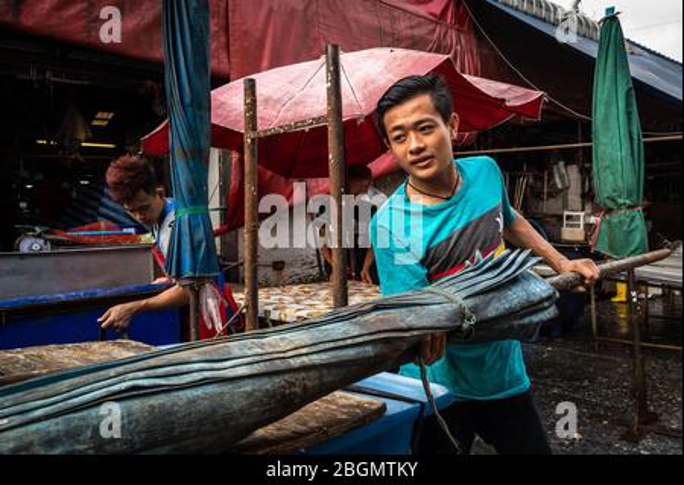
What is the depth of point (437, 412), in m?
1.540
